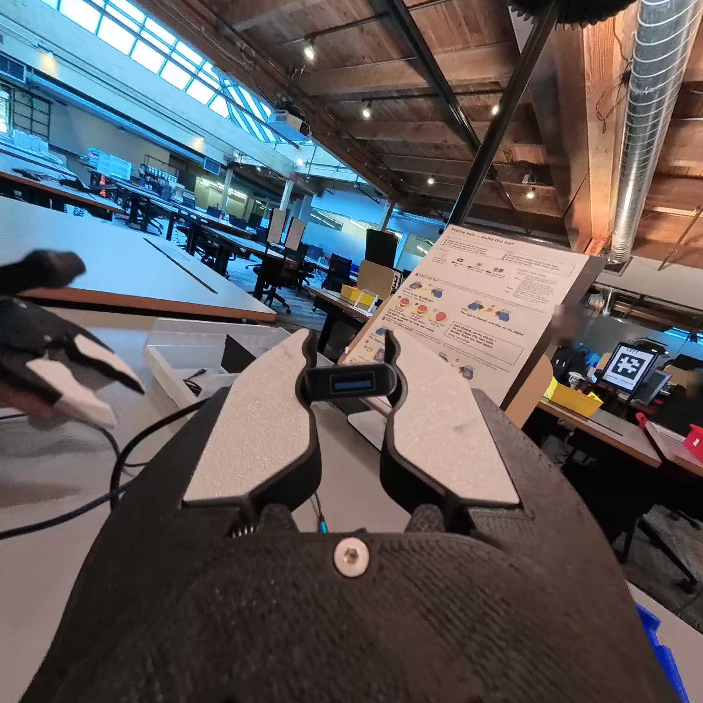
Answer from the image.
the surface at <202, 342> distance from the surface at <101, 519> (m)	0.37
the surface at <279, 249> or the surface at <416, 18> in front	surface at <416, 18>
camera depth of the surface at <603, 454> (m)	1.38
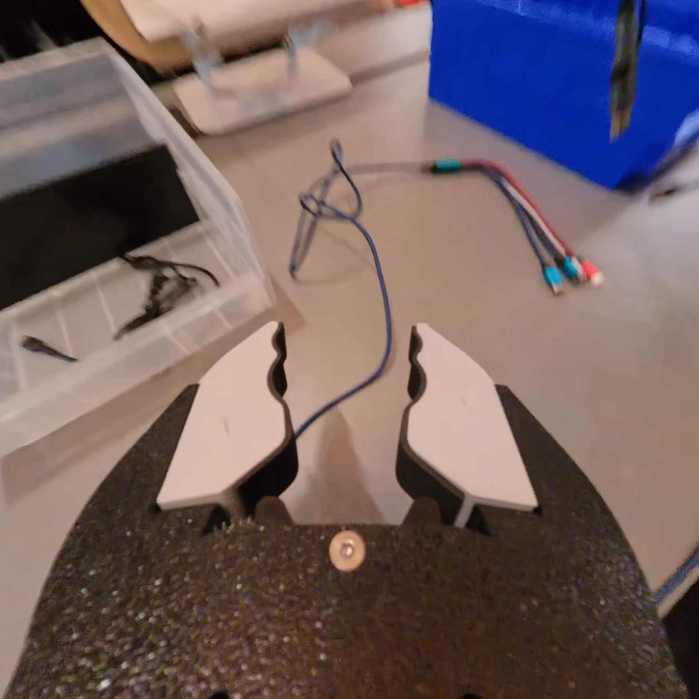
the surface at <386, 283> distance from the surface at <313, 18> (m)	0.30
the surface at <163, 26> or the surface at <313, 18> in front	surface at <163, 26>
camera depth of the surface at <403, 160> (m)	0.34
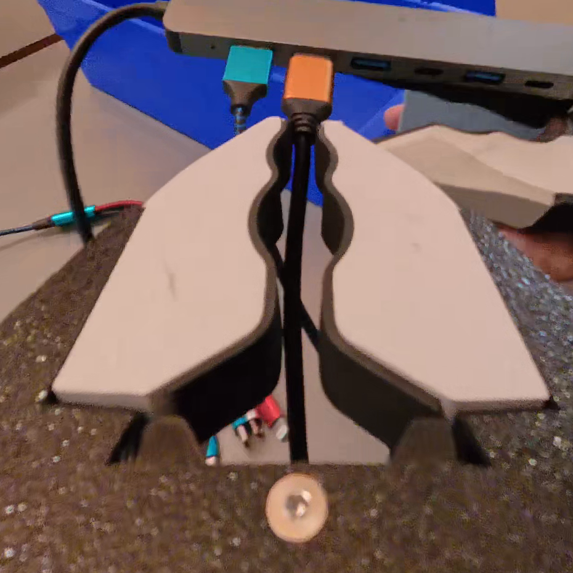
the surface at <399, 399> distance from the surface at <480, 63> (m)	0.12
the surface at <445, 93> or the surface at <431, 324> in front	surface at <431, 324>
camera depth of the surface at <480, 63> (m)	0.14
